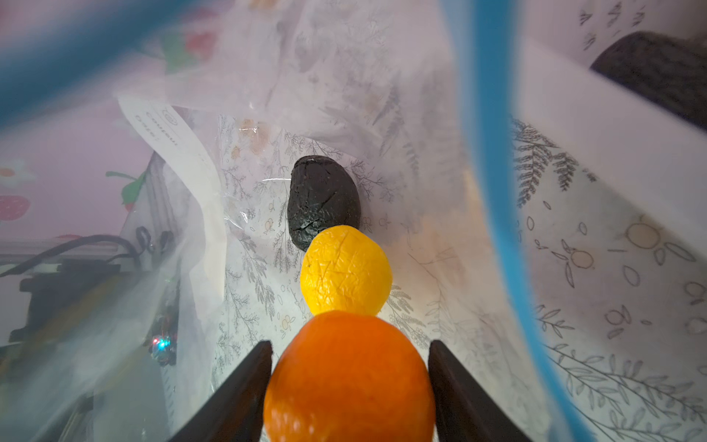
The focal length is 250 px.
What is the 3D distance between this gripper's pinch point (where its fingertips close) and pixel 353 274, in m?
0.038

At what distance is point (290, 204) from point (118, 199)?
624 millimetres

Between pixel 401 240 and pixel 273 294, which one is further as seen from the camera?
pixel 273 294

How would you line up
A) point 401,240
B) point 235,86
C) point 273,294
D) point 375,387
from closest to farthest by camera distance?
point 375,387 < point 401,240 < point 273,294 < point 235,86

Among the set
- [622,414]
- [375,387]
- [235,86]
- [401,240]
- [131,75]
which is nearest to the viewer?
[375,387]

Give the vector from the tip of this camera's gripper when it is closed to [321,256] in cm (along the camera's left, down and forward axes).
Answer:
(1.4, -3.0, 3.8)

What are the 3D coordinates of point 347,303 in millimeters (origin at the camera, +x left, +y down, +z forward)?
(1, 41, 122)

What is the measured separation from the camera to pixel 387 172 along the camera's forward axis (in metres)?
0.198

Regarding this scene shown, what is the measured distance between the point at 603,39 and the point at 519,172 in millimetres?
74

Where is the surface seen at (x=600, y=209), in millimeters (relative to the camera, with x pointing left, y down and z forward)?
(-125, -3, 124)

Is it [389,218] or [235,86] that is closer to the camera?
[389,218]

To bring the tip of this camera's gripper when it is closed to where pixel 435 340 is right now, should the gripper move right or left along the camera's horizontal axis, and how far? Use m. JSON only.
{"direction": "right", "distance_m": 0.033}

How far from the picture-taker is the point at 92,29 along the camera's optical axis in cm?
38.5

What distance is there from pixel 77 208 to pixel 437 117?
0.749 m

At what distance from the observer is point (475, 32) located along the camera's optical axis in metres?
0.171

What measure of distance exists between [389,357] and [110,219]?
78.2cm

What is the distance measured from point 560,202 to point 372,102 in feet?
0.495

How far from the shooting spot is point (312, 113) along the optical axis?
260mm

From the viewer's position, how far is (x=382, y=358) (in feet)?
0.242

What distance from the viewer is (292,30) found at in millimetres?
300

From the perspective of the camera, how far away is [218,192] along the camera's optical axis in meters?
0.357

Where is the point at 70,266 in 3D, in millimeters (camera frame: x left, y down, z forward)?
(352, 62, 312)

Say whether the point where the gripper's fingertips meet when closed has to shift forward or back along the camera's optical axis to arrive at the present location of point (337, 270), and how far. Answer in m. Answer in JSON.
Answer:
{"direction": "forward", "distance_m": 0.032}

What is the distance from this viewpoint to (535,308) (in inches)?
5.27

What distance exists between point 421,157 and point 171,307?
419 mm

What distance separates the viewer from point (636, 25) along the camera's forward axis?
0.405 feet

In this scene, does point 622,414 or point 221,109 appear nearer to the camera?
point 622,414
